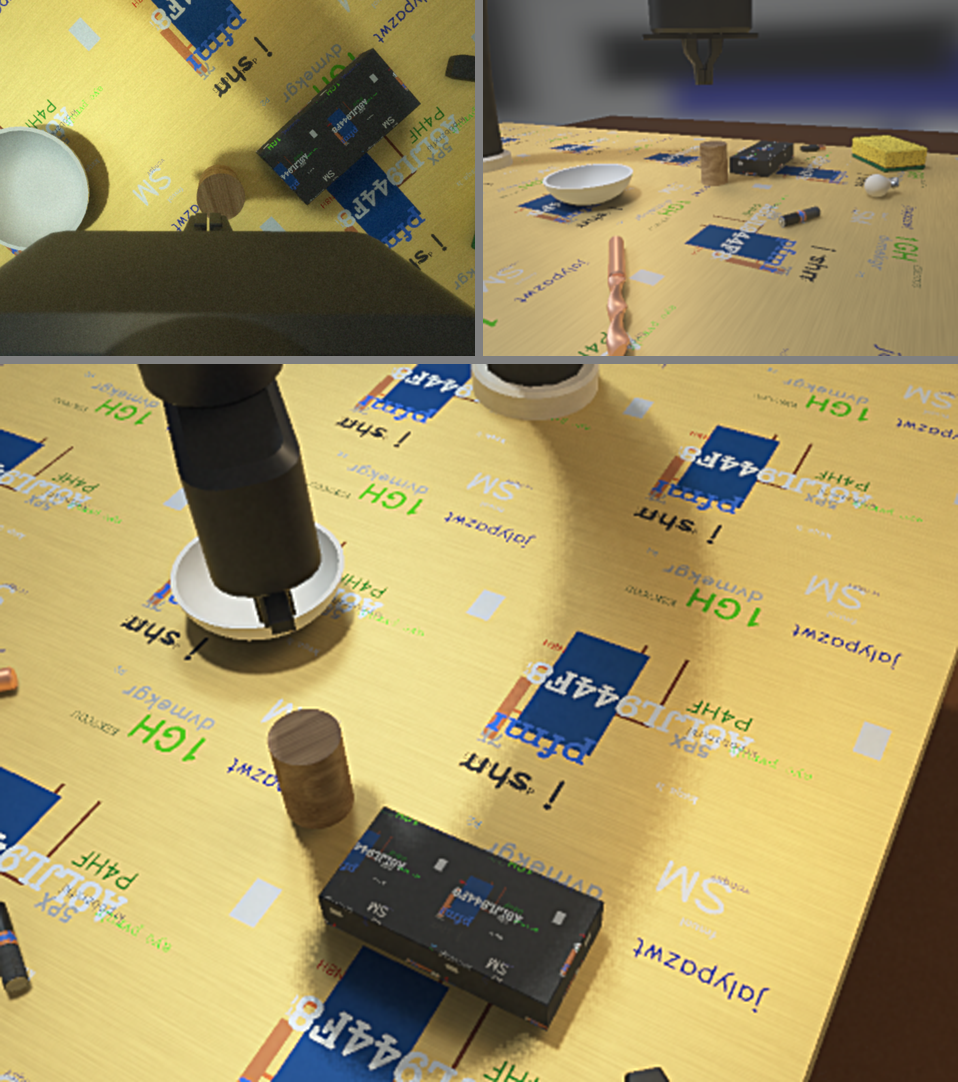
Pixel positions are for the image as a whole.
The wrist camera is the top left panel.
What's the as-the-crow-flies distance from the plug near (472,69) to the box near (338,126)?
About 11.4 cm
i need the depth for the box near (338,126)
About 26.2 cm
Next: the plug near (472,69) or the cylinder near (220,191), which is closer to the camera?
The cylinder
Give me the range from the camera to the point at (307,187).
About 26.8 cm
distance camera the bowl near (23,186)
About 26.8 cm
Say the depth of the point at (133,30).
About 26.0 cm
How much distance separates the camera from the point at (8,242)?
About 25.2 cm
